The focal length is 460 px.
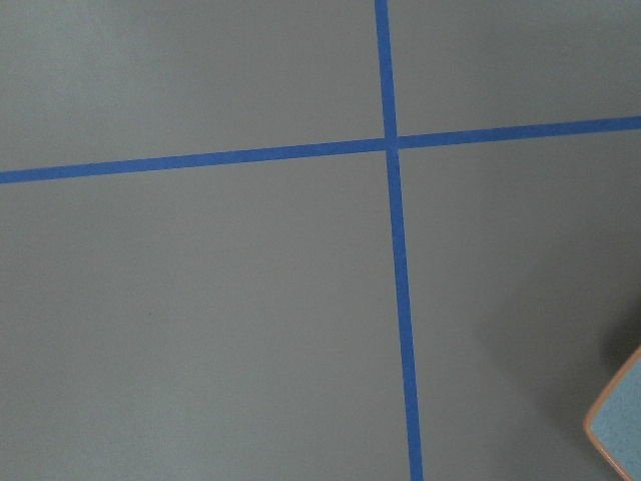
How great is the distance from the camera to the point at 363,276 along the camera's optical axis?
1.226 ft

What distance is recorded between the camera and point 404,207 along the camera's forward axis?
37.2 cm

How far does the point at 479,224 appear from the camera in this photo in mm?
369

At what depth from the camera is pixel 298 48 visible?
376mm

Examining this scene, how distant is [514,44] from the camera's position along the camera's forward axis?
366mm

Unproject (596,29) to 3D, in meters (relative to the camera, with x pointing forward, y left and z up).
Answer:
(0.363, -0.217, 0.167)

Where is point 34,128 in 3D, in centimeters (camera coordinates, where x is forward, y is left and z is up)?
(38.9, 24.0, 9.5)

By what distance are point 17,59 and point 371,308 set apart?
362 millimetres

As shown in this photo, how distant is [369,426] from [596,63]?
13.33 inches

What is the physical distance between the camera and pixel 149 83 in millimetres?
383

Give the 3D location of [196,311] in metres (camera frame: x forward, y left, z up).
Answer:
(0.382, 0.102, -0.056)

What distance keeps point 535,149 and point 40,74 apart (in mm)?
410

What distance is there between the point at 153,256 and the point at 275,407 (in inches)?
6.28

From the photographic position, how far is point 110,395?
0.386 meters

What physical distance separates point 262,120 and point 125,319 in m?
0.199

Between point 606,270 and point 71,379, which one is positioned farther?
point 71,379

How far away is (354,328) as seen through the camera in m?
0.374

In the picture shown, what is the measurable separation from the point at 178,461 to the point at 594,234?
0.381 m

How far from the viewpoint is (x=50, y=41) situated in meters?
0.388
